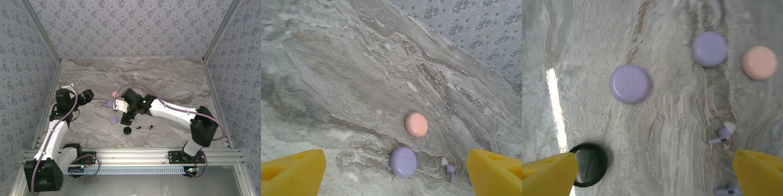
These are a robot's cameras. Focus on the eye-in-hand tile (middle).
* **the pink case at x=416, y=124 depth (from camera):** 31 cm.
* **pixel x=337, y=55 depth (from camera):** 30 cm.
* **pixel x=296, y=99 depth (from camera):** 23 cm.
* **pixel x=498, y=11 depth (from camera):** 49 cm.
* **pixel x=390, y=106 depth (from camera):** 32 cm.
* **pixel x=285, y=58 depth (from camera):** 25 cm.
